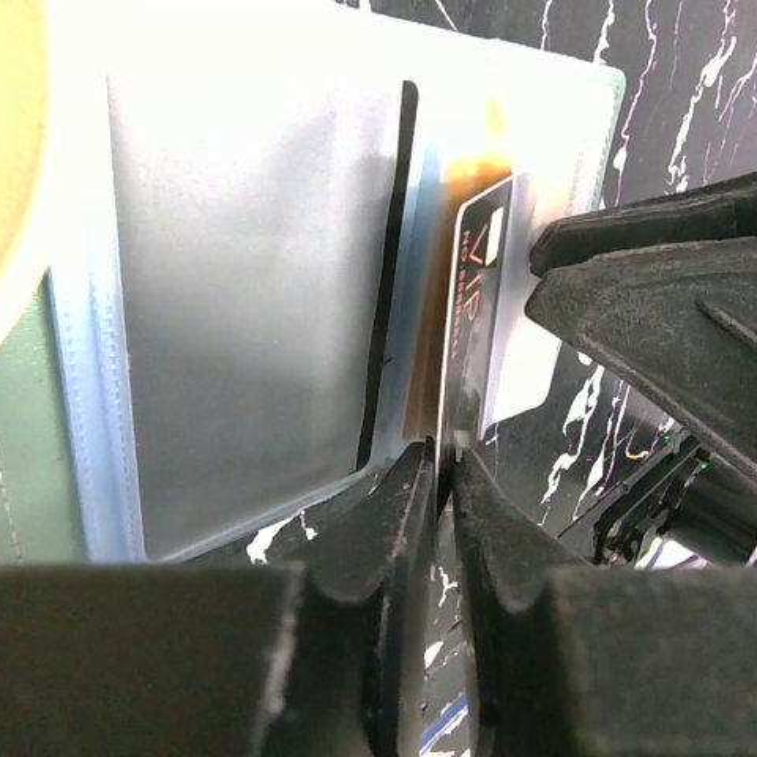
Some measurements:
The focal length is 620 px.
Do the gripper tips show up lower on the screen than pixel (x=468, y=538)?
no

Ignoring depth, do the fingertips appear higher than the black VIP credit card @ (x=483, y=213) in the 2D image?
no

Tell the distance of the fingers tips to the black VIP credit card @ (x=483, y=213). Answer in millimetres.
58 millimeters

